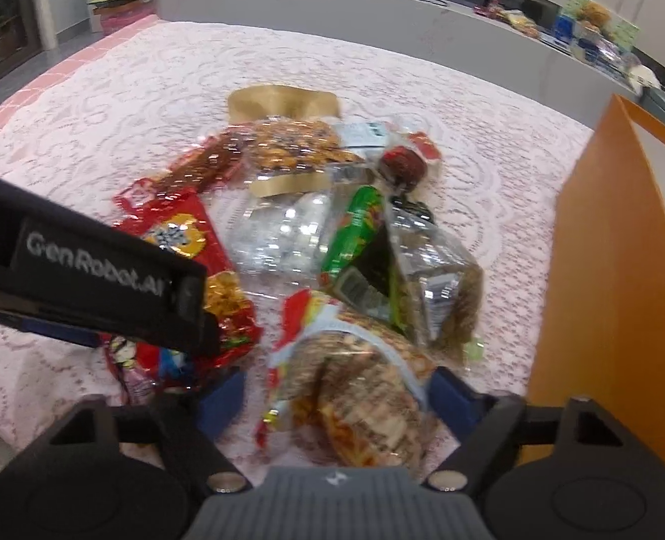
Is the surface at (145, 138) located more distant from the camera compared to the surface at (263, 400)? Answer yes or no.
Yes

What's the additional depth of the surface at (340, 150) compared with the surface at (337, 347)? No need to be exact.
120 millimetres

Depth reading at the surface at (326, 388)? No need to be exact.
137 millimetres

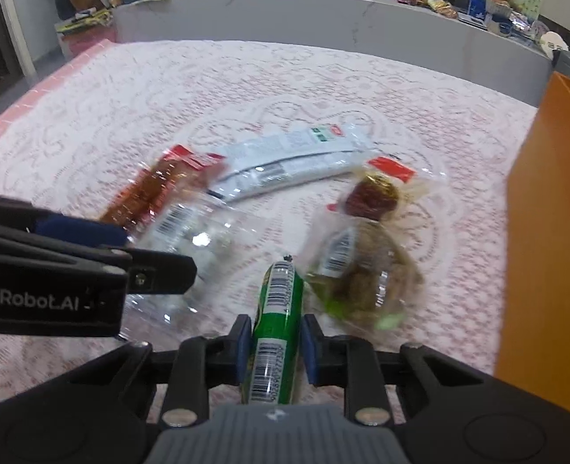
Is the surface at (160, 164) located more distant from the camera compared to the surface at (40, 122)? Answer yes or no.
No

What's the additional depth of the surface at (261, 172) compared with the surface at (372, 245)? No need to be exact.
78 millimetres

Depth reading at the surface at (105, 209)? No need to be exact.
223 millimetres

